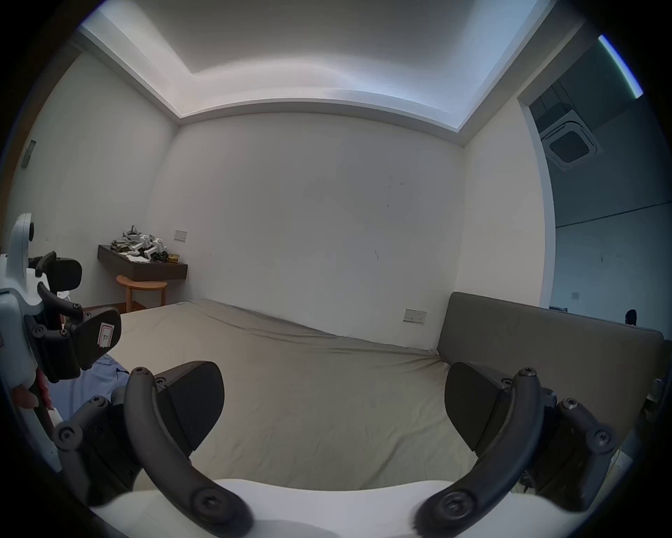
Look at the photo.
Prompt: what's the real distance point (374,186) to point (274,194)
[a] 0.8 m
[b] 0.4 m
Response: a

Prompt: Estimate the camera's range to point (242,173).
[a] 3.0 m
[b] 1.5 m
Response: b

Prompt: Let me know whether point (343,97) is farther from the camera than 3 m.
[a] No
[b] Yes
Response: a

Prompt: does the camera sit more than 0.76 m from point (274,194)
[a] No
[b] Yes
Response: b

